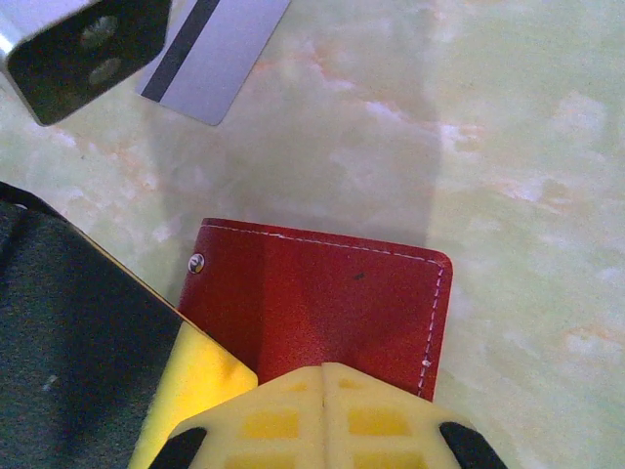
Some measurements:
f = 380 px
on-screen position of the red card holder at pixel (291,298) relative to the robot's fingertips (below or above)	Above.
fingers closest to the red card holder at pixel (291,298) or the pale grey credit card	The red card holder.
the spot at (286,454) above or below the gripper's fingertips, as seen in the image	Below.
